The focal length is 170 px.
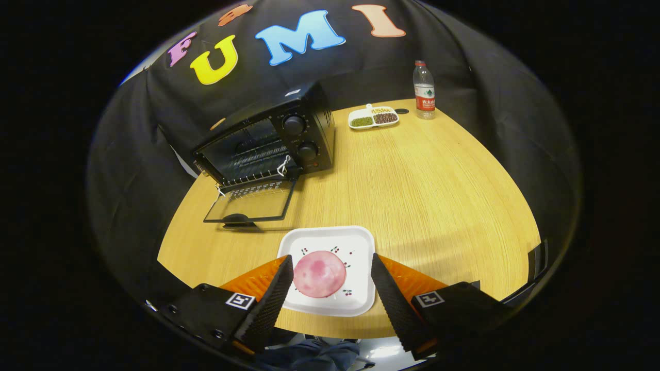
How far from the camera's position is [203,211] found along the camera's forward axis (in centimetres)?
43.9

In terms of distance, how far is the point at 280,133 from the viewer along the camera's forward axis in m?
0.28

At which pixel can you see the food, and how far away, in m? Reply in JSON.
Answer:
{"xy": [319, 273], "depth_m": 0.211}

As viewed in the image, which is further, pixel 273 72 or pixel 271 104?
pixel 273 72

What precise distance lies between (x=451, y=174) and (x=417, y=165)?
71mm

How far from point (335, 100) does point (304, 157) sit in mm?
506

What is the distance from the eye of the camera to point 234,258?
0.911 feet

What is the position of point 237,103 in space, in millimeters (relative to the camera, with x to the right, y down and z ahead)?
(-471, -498, 615)

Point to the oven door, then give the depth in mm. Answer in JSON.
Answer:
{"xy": [253, 202], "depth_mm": 371}

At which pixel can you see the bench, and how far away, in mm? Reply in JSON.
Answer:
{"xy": [422, 190], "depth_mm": 258}

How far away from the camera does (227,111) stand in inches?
25.21

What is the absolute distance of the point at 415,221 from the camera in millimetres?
230

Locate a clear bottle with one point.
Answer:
(423, 90)

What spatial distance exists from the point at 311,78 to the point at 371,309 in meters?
0.84

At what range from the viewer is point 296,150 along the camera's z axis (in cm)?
30.8

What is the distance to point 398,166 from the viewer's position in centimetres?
31.0

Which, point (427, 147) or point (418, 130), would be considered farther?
point (418, 130)

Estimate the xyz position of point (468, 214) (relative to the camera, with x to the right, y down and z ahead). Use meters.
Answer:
(0.210, 0.039, 0.201)

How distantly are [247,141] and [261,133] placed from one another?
61 mm

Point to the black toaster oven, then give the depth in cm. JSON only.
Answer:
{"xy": [268, 136], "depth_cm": 48.5}

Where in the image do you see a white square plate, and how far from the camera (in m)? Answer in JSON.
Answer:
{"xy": [355, 242], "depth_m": 0.241}

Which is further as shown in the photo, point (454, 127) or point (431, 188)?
point (454, 127)

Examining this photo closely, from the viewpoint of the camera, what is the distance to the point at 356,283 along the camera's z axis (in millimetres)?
199
